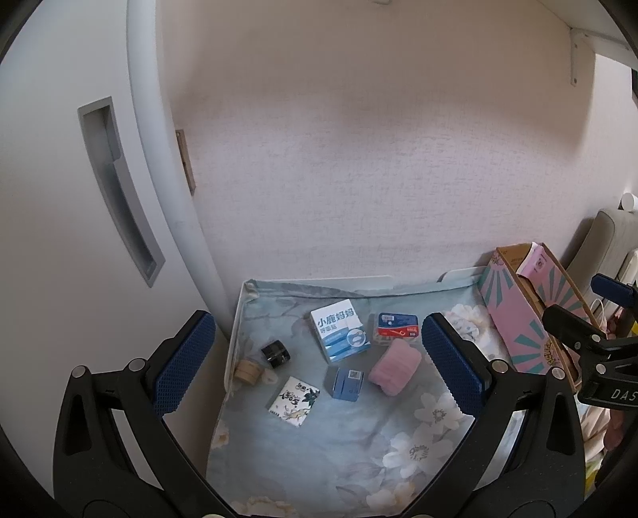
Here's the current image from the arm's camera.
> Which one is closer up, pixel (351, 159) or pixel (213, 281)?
pixel (351, 159)
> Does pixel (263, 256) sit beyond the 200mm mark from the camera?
yes
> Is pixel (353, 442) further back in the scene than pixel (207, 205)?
no
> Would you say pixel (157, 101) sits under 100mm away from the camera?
no
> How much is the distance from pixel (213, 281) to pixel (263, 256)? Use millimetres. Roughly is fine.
around 92mm
